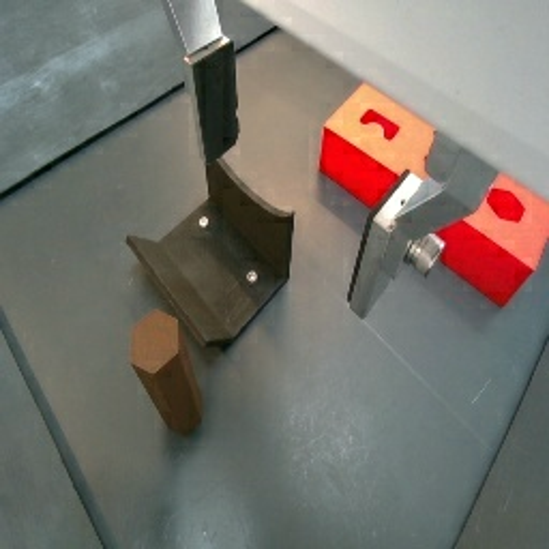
measured depth of the board seen at (376, 144) (centimetres): 36
measured depth of the fixture seen at (215, 258) (centimetres): 35
pixel (511, 384) depth from viewpoint (centimetres): 30
depth reading for pixel (37, 331) (centimetres): 31
pixel (58, 279) depth (from camera) (centimetres): 34
the board seen at (376, 144) → the fixture seen at (215, 258) length (centimetres): 20
